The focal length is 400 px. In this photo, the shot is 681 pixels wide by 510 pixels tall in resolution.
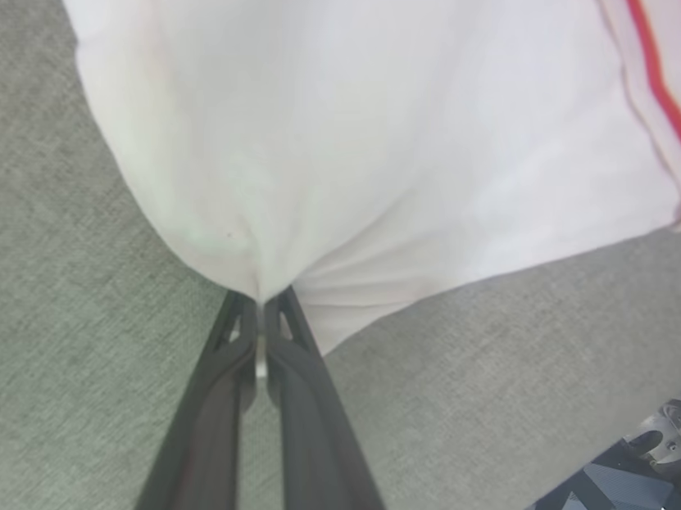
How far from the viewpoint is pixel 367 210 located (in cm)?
9.8

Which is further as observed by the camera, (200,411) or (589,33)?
(589,33)

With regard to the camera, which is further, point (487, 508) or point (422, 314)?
point (487, 508)

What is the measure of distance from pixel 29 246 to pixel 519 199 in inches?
4.78

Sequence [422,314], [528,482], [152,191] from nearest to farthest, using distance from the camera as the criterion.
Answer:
[152,191] < [422,314] < [528,482]

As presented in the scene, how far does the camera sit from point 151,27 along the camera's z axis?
0.258 ft

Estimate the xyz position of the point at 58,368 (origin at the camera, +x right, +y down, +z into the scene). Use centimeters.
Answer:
(-7.5, 3.1, 9.6)

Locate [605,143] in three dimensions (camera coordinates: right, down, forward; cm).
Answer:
(6.5, -2.8, 10.7)

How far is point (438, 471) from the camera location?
5.26 inches

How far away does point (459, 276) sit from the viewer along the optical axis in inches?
4.37

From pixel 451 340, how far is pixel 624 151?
0.211 feet

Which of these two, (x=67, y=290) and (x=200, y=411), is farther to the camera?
(x=67, y=290)

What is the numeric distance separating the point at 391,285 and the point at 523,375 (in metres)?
0.053

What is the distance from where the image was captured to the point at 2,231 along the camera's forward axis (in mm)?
85

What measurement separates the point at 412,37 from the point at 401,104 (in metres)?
0.014

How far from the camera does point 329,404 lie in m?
0.067

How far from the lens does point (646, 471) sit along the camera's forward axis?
1.213 feet

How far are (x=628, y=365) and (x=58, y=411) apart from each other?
0.170 meters

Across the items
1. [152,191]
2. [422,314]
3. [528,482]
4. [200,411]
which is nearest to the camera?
[200,411]

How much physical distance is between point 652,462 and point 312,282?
1.409ft

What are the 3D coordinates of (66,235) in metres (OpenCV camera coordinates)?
(-0.066, -0.005, 0.088)

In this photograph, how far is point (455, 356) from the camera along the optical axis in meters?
0.120

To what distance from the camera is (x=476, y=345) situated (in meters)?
0.120
